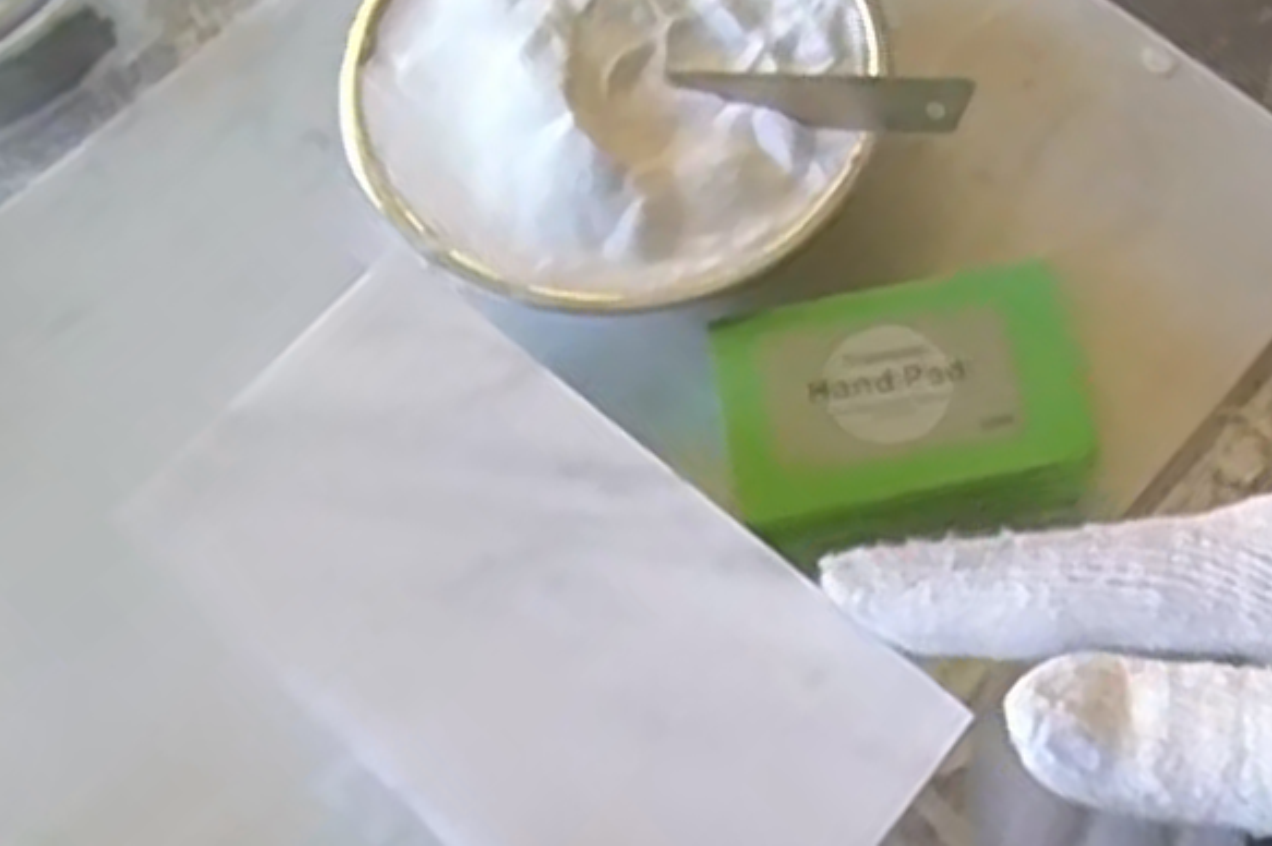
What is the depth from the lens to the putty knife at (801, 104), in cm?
46.0
